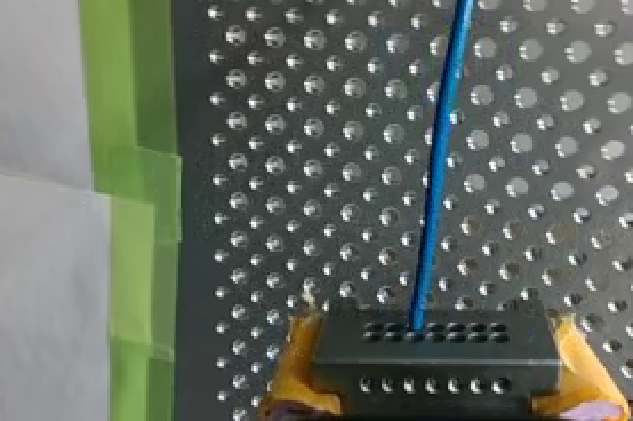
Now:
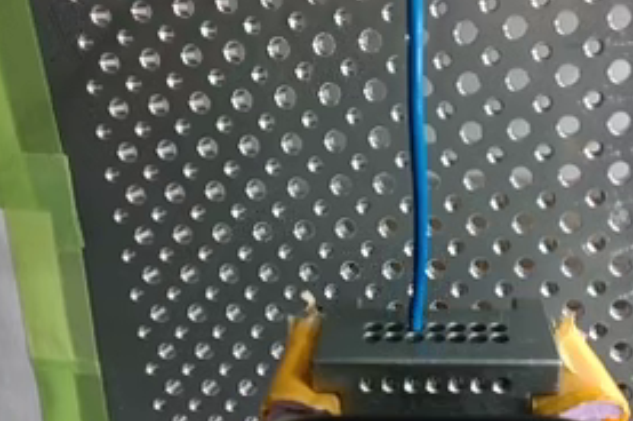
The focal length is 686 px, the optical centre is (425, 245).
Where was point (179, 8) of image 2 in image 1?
[309, 39]
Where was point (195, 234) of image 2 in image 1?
[287, 245]
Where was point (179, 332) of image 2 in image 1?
[255, 332]
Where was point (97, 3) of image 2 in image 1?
[234, 24]
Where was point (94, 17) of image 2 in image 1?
[229, 36]
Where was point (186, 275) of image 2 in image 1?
[271, 282]
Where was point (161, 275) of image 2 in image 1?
[248, 278]
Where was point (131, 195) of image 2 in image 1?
[234, 201]
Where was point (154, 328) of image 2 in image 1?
[232, 325]
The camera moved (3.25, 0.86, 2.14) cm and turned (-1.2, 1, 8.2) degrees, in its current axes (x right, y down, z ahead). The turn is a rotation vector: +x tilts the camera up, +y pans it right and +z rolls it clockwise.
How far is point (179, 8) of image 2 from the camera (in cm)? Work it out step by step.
Match in image 1: (309, 39)
Lens distortion: small
Without the rotation = (309, 39) rotated by (1.2, -1, -8.2) degrees = (266, 42)
Shift in x = 266 - 179 = 87 px
Pixels from centre = 266 - 425 = -159 px
Depth = (focal length * move right - pixels from centre * move ahead) / shift = (686 * 3.25 - (-159) * 2.14) / 87 = (2229.5 - (-340.26)) / 87 = 2569.76 / 87 = 29.5 cm
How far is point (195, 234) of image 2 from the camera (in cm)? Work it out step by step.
Match in image 1: (287, 245)
Lens distortion: small
Without the rotation = (287, 245) rotated by (1.2, -1, -8.2) degrees = (275, 251)
Shift in x = 275 - 195 = 80 px
Pixels from centre = 275 - 425 = -150 px
Depth = (focal length * move right - pixels from centre * move ahead) / shift = (686 * 3.25 - (-150) * 2.14) / 80 = (2229.5 - (-321)) / 80 = 2550.5 / 80 = 31.9 cm
